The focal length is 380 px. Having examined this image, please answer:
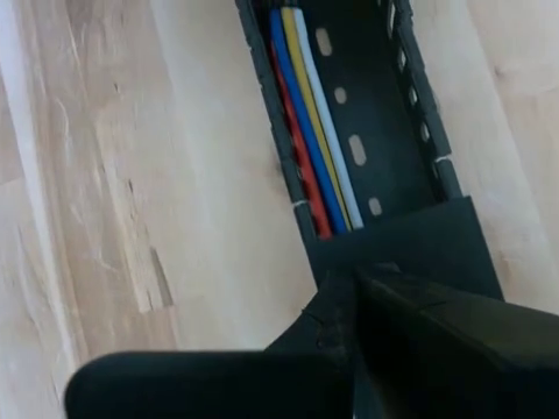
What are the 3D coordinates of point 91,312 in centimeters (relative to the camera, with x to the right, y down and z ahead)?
(-8.9, 4.9, 18.9)

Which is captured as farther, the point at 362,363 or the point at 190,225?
the point at 190,225

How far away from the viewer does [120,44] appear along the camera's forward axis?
19.1 centimetres

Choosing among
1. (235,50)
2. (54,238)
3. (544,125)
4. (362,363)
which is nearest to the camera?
(362,363)

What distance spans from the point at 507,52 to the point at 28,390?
0.881ft

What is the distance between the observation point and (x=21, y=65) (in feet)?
0.67

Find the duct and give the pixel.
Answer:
(410, 105)

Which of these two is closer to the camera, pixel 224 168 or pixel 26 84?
pixel 224 168

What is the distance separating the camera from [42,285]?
0.20 metres

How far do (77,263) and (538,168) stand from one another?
0.21m

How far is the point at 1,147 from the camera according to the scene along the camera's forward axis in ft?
0.68

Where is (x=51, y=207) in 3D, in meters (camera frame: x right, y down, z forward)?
(-0.112, -0.001, 0.197)

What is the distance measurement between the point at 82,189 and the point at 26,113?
0.168 feet

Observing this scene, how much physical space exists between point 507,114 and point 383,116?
5.1cm

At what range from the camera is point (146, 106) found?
18.6 centimetres

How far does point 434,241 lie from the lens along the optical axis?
0.348ft

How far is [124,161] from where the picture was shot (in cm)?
18.8

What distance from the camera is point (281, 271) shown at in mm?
165

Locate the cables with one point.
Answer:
(313, 115)
